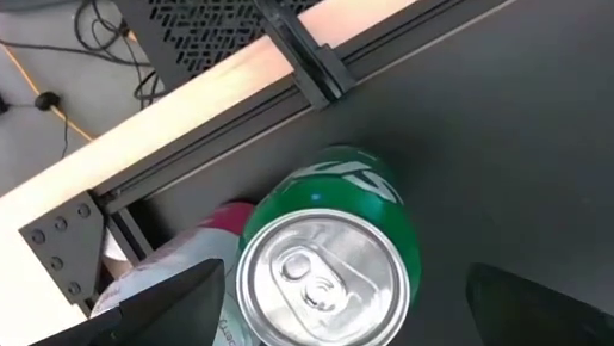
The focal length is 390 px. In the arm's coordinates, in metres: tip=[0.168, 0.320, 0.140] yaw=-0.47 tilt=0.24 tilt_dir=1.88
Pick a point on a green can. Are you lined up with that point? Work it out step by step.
Green can: at (324, 282)
Where the gripper would land: (351, 272)
Error right in the image ≈ -0.008 m
Error up in the image ≈ -0.003 m
Image right, in the arm's axes = (cos(yaw), sin(yaw)) = (cos(-0.47), sin(-0.47)) = (0.892, -0.453)
Image up, in the arm's axes = (-sin(yaw), cos(yaw)) = (0.453, 0.892)
Move = error right × image right + error up × image up = -0.008 × (0.892, -0.453) + (-0.003) × (0.453, 0.892) = (-0.008, 0.001) m
New position = tip + move = (0.168, 0.320) + (-0.008, 0.001) = (0.160, 0.321) m
Distance to move = √((-0.008)² + 0.001²) = 0.008 m
Lined up (within 0.02 m)? 0.008 < 0.02, so yes
